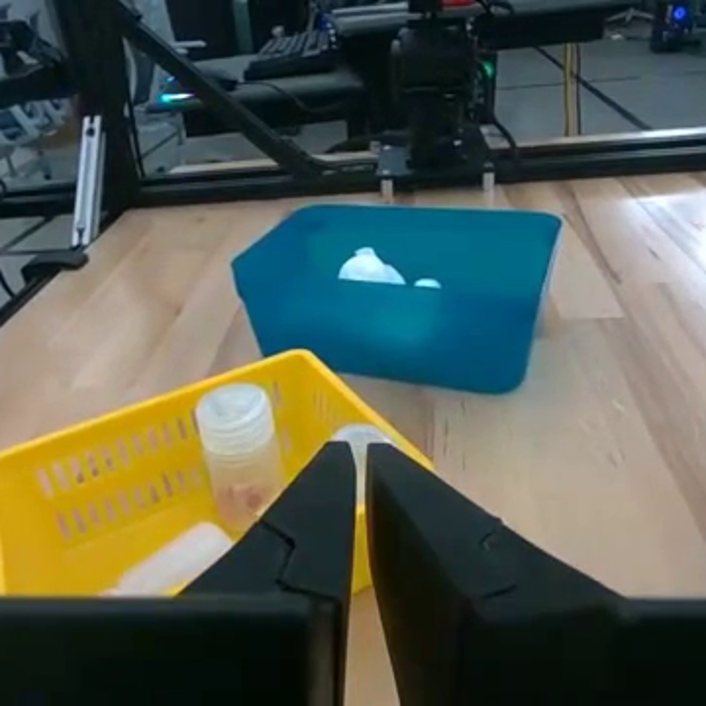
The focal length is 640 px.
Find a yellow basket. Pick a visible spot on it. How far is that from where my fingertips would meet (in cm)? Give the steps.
Where the fingertips would meet: at (369, 465), depth ≈ 10.9 cm
Yellow basket: at (97, 491), depth ≈ 28.9 cm
Forward = object depth - fingertip depth = 28.9 - 10.9 = 18.0 cm
Right of the fingertips ≈ -10.6 cm
Down from the fingertips ≈ 4.3 cm
Distance = sqrt(forward^2 + right^2 + down^2) = sqrt(18.0^2 + (-10.6)^2 + 4.3^2) = 21.3 cm
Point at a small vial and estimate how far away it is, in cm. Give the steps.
Location: (236, 408)
Edges: (207, 464), (278, 450)
Span in pixels = sqrt((278 - 207)^2 + (464 - 450)^2) = 72 px
Physical span ≈ 3.0 cm
Distance = focal length * physical span / span in pixels = 640 * 3.0 / 72 = 26.7 cm
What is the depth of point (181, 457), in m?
0.302
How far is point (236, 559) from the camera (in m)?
0.065
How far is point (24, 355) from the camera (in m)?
0.464
